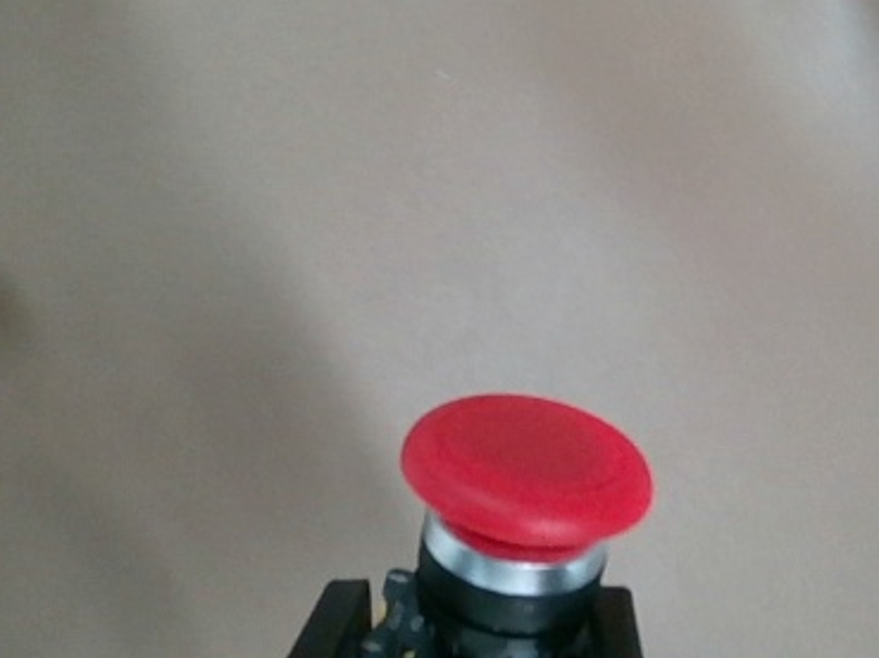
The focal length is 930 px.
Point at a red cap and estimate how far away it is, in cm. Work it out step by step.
Position in the image: (530, 480)
Endpoints: (408, 479), (651, 479)
Size in pixels = 651 − 408 = 243 px
True size ≈ 3.7 cm
Distance = focal length × true size / size in pixels = 930 × 3.7 / 243 = 14.2 cm
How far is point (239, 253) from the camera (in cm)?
41.8
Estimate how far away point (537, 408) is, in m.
0.154
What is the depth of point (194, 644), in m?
0.405
